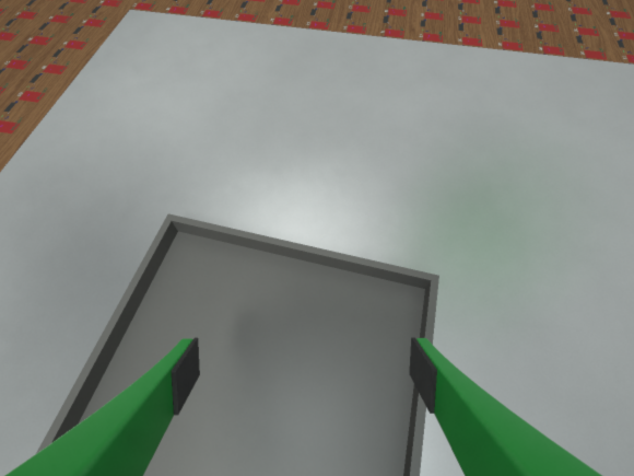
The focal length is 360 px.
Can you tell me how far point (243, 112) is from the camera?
24.9 cm

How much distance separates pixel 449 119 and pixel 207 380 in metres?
0.215

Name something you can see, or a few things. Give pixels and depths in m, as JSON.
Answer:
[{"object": "tray", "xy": [270, 368], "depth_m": 0.163}]

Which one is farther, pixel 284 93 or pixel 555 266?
pixel 284 93

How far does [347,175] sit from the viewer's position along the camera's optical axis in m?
0.221

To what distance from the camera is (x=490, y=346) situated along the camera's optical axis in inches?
6.72

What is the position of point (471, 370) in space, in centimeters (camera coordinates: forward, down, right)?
(16.5, 6.0, 7.0)

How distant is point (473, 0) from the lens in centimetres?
199.0

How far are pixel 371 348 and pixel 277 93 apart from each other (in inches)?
7.31

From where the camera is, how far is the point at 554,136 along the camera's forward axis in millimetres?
238

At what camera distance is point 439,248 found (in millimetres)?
196

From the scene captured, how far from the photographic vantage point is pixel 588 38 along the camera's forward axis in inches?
71.52

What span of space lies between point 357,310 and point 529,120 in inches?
7.10

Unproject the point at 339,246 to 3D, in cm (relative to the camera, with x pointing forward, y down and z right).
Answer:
(19.7, 0.5, 1.2)

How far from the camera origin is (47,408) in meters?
0.157

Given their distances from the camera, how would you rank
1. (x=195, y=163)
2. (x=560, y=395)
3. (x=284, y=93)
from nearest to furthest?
(x=560, y=395) → (x=195, y=163) → (x=284, y=93)

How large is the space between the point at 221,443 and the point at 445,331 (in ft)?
0.364

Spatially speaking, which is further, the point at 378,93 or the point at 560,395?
the point at 378,93
